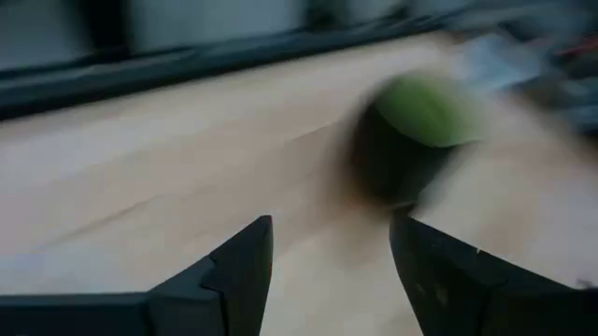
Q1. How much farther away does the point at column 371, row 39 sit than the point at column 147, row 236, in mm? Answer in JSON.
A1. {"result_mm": 263}

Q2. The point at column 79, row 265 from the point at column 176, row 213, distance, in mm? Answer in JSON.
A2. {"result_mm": 68}

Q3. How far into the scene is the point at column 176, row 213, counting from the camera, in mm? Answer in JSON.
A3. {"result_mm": 234}

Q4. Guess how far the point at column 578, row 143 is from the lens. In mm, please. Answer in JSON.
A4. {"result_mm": 491}

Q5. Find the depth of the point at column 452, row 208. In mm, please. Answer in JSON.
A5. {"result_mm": 324}

